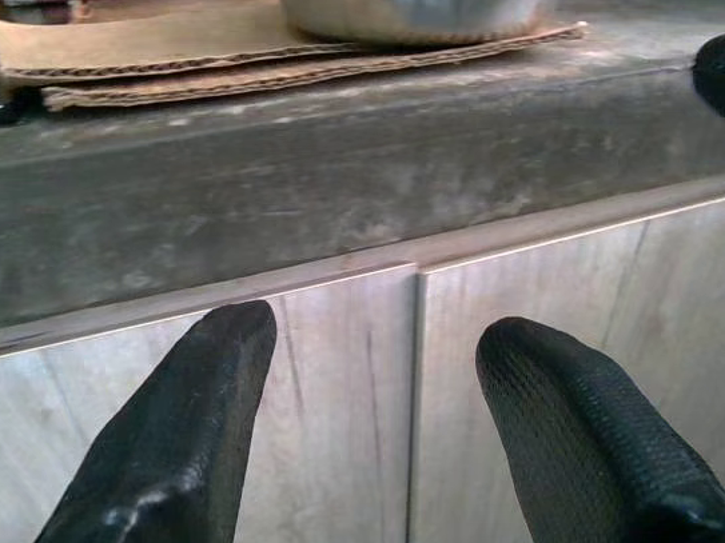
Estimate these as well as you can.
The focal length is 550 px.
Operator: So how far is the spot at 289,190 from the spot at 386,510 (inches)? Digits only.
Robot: 11.0
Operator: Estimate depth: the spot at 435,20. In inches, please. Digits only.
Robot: 10.2
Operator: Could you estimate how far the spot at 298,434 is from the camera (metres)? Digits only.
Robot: 0.332
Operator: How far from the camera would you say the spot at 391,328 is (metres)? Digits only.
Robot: 0.310
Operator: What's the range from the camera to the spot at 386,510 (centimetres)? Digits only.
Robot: 41.1
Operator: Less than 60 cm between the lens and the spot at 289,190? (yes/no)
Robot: Yes
